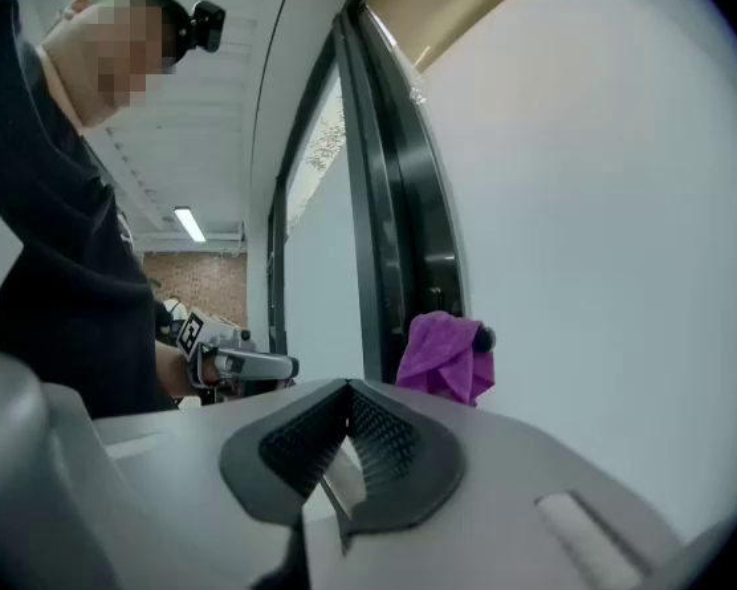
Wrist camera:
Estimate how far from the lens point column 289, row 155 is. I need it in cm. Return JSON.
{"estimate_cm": 186.5}
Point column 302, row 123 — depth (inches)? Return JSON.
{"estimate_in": 57.5}
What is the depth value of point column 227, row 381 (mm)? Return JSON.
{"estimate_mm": 224}
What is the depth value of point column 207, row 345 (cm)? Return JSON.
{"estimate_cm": 21.8}
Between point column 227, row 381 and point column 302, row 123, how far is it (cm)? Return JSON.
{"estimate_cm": 217.4}
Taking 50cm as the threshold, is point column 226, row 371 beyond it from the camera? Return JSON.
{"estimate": false}
